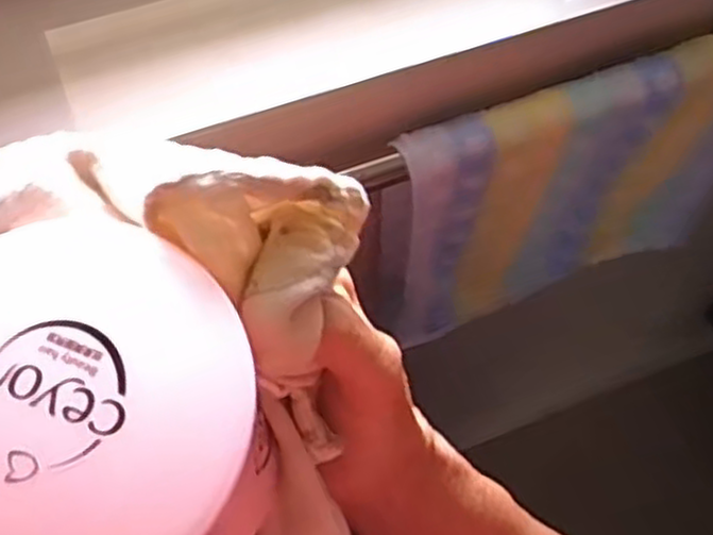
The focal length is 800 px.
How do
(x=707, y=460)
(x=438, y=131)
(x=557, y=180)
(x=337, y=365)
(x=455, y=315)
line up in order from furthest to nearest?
(x=707, y=460) → (x=455, y=315) → (x=557, y=180) → (x=438, y=131) → (x=337, y=365)

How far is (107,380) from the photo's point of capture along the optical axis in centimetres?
20.5

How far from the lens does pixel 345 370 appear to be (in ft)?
0.826

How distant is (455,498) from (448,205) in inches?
6.71

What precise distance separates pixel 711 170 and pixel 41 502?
0.459 meters

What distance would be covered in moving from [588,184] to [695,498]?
1.011 m

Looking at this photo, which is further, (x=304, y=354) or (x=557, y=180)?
(x=557, y=180)

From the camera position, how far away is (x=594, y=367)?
1360mm

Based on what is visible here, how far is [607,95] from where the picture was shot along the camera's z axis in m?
0.412

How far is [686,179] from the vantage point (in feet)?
1.728

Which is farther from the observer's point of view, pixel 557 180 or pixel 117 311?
pixel 557 180

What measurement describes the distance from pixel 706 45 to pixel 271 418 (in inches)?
12.20

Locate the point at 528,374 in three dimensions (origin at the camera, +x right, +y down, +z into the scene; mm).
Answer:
(298, 185, 1461)

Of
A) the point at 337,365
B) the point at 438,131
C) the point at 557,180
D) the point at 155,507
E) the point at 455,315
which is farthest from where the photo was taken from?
the point at 455,315

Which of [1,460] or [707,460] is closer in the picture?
[1,460]

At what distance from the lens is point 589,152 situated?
450mm

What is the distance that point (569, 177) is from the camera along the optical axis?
473 millimetres

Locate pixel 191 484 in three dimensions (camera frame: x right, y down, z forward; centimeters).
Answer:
(-4.1, 5.3, 19.9)

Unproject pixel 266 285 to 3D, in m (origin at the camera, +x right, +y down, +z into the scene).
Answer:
(-0.026, 0.005, 0.228)

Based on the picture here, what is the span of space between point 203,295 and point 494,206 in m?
0.268

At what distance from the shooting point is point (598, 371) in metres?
1.359

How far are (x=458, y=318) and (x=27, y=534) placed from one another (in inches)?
16.25

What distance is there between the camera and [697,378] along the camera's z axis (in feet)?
4.018
